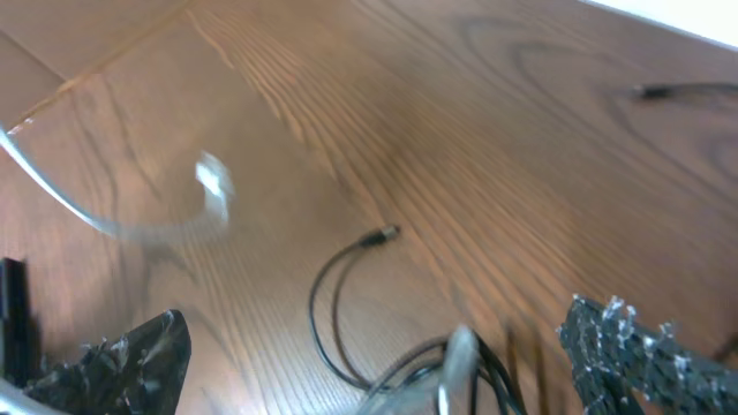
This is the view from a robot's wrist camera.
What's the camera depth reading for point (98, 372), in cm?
6.5
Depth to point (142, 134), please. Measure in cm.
55.5
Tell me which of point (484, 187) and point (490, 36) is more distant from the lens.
point (490, 36)
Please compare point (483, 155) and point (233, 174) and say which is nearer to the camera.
point (483, 155)
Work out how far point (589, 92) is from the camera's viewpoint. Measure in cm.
35.9
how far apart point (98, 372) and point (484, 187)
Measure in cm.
32.3
